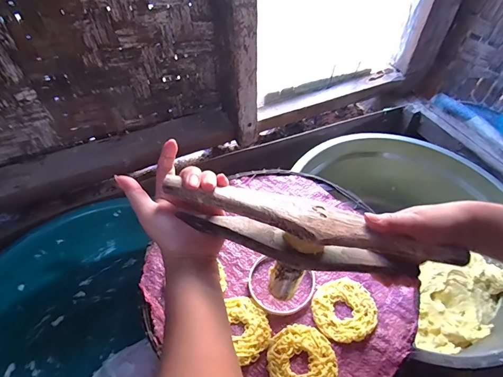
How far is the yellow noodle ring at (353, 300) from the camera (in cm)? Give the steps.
Opposite edges: (311, 310), (377, 310)
Real size ≈ 8.4 cm
Size in the image = 377 - 311 = 66 px
Focal length ≈ 340 px
Depth = focal length * real size / size in the image = 340 * 8.4 / 66 = 43.3 cm
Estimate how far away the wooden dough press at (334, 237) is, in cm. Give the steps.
Opposite edges: (177, 213), (469, 262)
Real size ≈ 32.4 cm
Size in the image = sqrt((469 - 177)^2 + (262 - 213)^2) = 296 px
Depth = focal length * real size / size in the image = 340 * 32.4 / 296 = 37.2 cm
